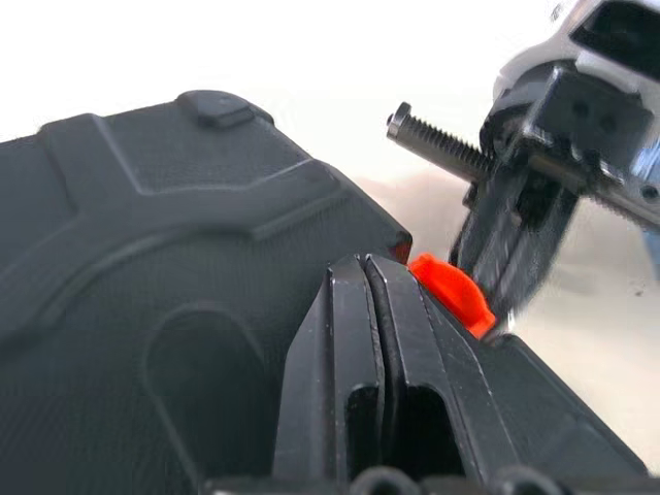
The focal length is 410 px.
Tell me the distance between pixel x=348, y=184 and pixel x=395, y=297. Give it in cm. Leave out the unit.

6

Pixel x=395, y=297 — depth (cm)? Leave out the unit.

7

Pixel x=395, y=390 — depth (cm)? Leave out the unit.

6

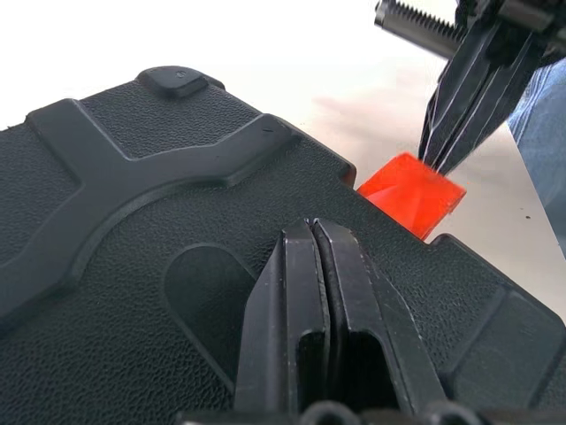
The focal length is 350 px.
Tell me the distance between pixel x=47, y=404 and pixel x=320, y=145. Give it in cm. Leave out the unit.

10

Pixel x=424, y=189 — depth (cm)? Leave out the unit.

12

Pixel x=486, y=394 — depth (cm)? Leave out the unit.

8

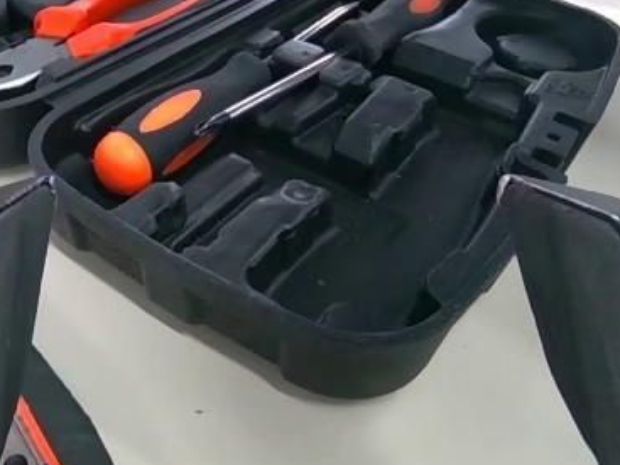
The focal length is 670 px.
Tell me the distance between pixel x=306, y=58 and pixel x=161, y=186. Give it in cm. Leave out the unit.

10

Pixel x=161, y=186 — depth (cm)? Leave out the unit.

19

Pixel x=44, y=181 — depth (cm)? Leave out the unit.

10

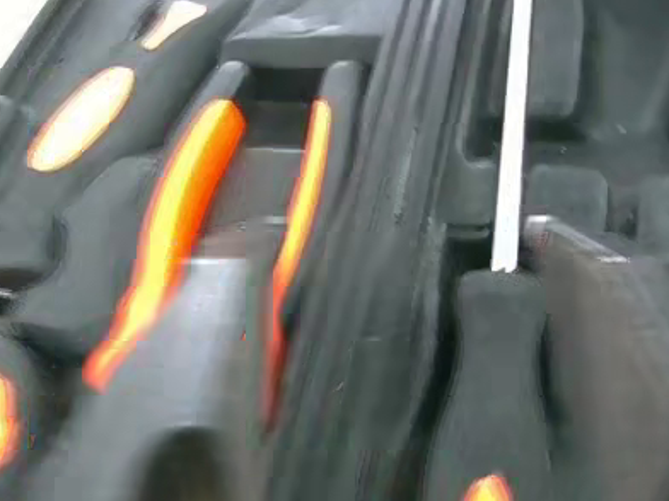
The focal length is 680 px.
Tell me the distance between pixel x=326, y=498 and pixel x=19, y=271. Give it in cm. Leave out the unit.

10

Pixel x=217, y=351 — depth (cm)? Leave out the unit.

7

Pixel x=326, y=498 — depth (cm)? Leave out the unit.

12

